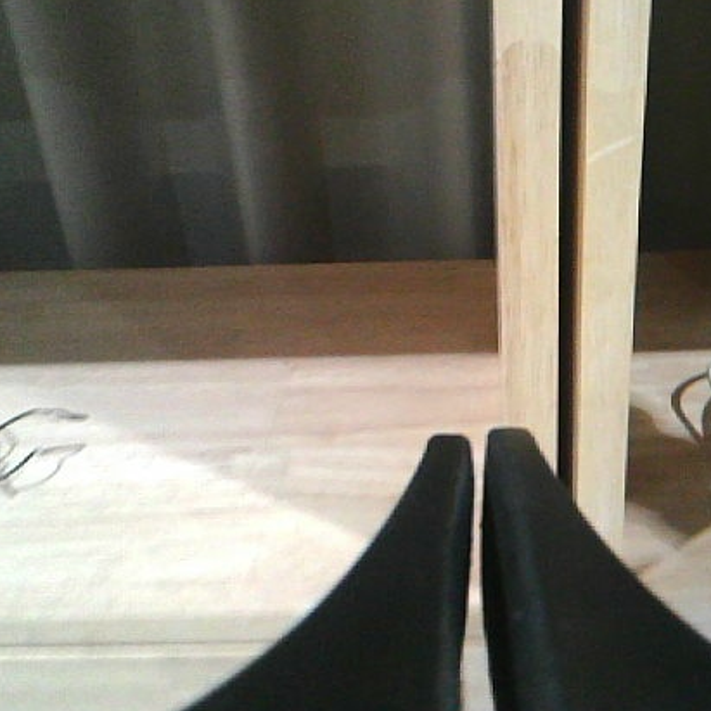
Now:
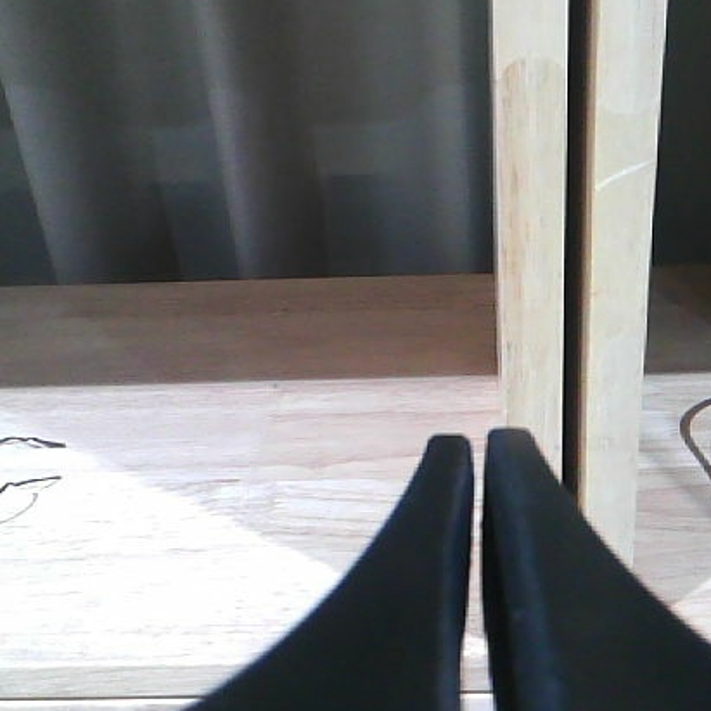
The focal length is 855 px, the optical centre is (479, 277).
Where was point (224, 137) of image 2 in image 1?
[234, 128]
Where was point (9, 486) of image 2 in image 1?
[35, 454]
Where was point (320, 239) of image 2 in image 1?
[327, 227]
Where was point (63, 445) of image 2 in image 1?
[86, 416]
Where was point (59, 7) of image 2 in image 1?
[76, 2]
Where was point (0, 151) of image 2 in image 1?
[17, 142]
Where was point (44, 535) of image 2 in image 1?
[69, 498]
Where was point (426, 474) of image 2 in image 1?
on the gripper
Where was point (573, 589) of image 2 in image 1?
on the gripper
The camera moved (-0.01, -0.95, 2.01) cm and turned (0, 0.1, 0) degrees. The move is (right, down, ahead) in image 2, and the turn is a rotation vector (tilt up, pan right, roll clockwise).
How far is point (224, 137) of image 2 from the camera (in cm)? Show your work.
In image 1: (234, 128)
Lens distortion: small
Without the rotation = (234, 128) rotated by (0, -0.1, 0) degrees = (232, 128)
Shift in y = 128 - 137 = -9 px, too small to triangulate
Estimated depth ~ 59.3 cm
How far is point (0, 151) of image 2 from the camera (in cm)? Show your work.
In image 1: (17, 142)
Lens distortion: small
Without the rotation = (17, 142) rotated by (0, -0.1, 0) degrees = (15, 142)
Shift in x = 15 - 0 = 15 px
Pixels from centre = 15 - 479 = -464 px
Depth = (focal length * move right - pixels from centre * move ahead) / shift = (855 * (-0.01) - (-464) * 2.01) / 15 = (-8.55 - (-932.64)) / 15 = 924.09 / 15 = 61.6 cm
